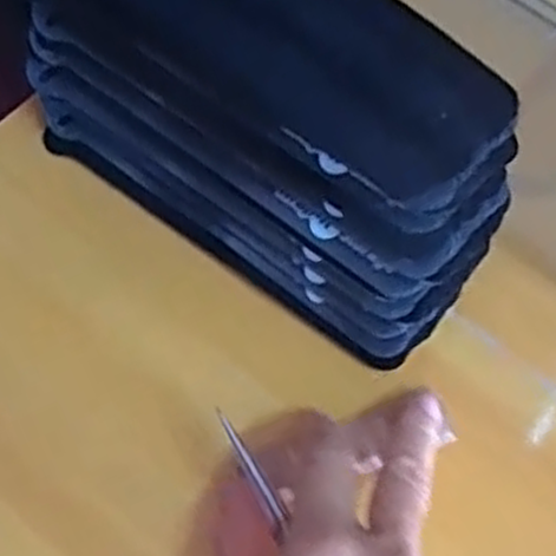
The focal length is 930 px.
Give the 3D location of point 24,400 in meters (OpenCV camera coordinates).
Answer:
(-0.108, 0.052, 0.388)

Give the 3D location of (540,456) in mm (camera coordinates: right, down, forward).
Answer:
(103, 70, 369)

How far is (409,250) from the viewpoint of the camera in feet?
1.085

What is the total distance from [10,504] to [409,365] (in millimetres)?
170

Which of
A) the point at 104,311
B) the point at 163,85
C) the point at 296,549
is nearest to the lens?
the point at 296,549

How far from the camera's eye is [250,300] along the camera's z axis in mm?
401

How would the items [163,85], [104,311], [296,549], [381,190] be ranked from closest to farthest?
[296,549], [381,190], [163,85], [104,311]

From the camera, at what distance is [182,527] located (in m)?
0.354

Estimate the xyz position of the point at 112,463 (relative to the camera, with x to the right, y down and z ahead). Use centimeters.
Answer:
(-6.7, 7.5, 37.3)

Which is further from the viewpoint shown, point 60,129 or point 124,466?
point 60,129

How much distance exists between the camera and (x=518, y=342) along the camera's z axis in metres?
0.394

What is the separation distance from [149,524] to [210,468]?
0.032 metres

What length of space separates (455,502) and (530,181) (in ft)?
0.512

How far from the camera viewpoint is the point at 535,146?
0.434m

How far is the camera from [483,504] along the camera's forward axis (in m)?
0.357

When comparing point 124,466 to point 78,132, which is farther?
point 78,132

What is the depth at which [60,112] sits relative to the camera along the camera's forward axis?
42.3cm

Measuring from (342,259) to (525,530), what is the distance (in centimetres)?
12.4

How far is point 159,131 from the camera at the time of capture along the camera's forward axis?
0.389 m

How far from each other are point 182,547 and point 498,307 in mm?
165

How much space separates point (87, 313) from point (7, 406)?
0.053 metres

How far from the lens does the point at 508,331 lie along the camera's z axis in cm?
39.5
